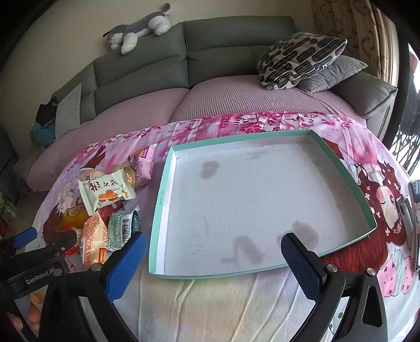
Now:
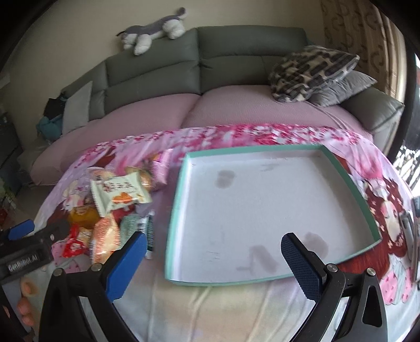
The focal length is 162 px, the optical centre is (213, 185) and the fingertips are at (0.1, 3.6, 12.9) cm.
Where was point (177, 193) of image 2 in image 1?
[161, 187]
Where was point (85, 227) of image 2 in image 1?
[76, 227]
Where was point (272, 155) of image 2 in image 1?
[259, 143]
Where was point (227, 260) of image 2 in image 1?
[211, 252]
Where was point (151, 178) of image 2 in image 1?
[135, 174]
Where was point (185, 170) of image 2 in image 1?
[169, 163]
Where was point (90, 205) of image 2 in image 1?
[81, 206]
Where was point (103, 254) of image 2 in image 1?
[92, 251]
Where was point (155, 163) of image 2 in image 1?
[140, 159]
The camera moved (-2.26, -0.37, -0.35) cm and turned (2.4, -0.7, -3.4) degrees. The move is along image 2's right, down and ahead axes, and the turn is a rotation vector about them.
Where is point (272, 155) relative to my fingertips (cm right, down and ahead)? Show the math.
Match in image 1: (259, 143)
Lens distortion: too large to triangulate
Depth by eye ≈ 30.0 cm
Right of the camera ≈ 11.8 cm
Down from the camera ≈ -5.9 cm
From the fingertips = (right, down, depth) - fingertips = (11.8, -5.9, 30.0) - (0.1, 3.6, 12.9) = (11.7, -9.5, 17.1) cm
Would the fingertips close on that exact spot? no
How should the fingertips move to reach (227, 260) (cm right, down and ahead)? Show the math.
Match in image 1: (211, 252)
Lens distortion: too large to triangulate
Depth by eye ≈ 18.2 cm
Right of the camera ≈ 1.8 cm
Down from the camera ≈ 9.1 cm
From the fingertips = (right, down, depth) - fingertips = (1.8, 9.1, 18.2) - (0.1, 3.6, 12.9) = (1.7, 5.5, 5.3) cm
Would the fingertips close on that exact spot? no
